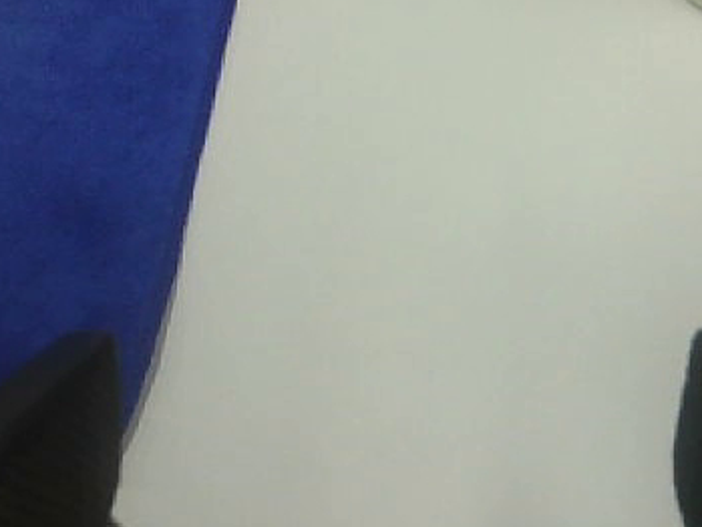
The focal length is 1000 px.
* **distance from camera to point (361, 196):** 39.5 centimeters
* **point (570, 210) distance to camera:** 38.8 centimeters
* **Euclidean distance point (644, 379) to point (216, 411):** 15.0 centimeters
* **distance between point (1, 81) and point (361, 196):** 16.3 centimeters
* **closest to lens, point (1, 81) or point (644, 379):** Point (644, 379)
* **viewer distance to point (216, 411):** 36.0 centimeters
